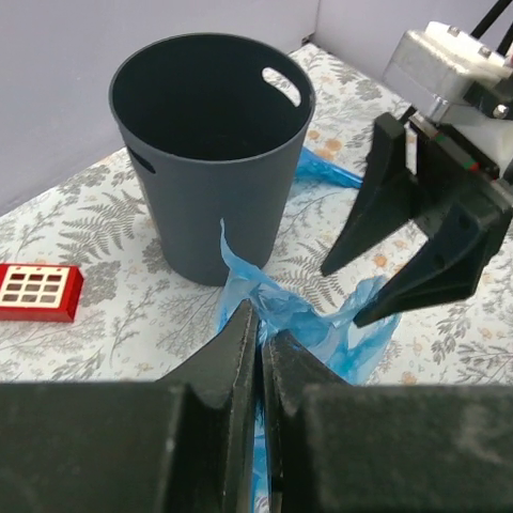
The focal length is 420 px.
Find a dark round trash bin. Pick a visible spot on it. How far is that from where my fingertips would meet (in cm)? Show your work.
Where the fingertips would meet: pixel (259, 311), depth ≈ 14.9 cm
Dark round trash bin: pixel (213, 136), depth ≈ 53.8 cm
Ahead = object depth - fingertip depth = 53.8 - 14.9 = 38.9 cm
Right of the fingertips ≈ -6.3 cm
Down from the fingertips ≈ -17.7 cm
Total distance = √(ahead² + right² + down²) = √(38.9² + (-6.3)² + (-17.7)²) = 43.2 cm
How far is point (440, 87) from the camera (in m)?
0.172
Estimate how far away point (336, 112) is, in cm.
76.4
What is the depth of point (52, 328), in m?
0.509
